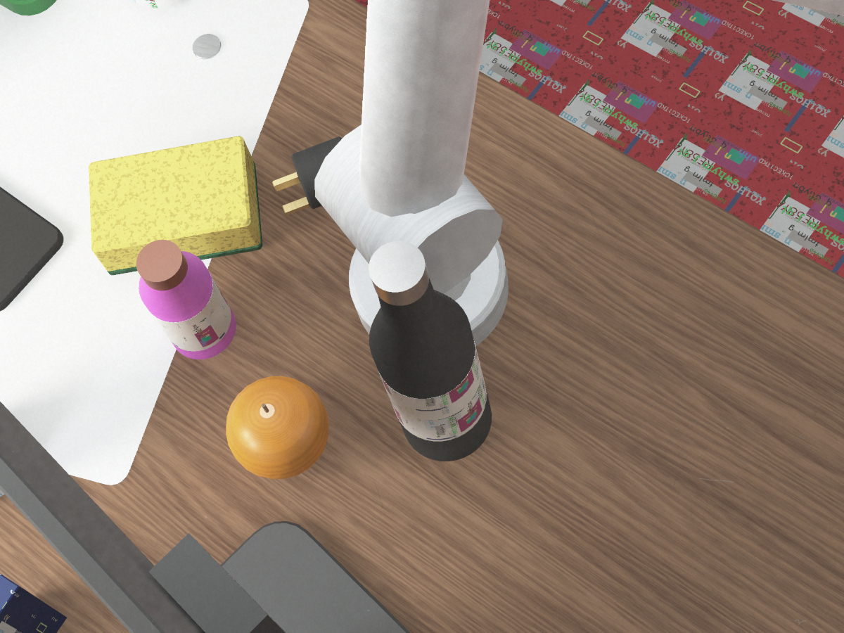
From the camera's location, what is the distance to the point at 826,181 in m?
2.01

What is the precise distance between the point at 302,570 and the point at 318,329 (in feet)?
0.57

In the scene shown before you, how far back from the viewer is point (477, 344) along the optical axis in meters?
1.01

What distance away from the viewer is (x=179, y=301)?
963mm

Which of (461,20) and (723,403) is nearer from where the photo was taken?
(461,20)

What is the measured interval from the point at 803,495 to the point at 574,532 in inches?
5.73

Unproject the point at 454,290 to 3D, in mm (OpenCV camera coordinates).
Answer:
(21, -17, 978)

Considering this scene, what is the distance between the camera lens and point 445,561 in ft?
3.14

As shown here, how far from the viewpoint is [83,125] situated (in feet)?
3.71

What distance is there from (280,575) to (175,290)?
19.4 cm

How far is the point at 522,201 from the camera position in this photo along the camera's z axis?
105.5 centimetres

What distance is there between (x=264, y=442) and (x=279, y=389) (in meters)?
0.04

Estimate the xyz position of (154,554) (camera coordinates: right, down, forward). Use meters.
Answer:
(-0.176, 0.156, 0.983)

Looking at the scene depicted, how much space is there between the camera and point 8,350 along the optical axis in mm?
1059

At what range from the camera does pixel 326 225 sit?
1.07 meters

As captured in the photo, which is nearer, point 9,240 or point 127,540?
point 127,540

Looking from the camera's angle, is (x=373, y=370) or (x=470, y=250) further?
(x=373, y=370)
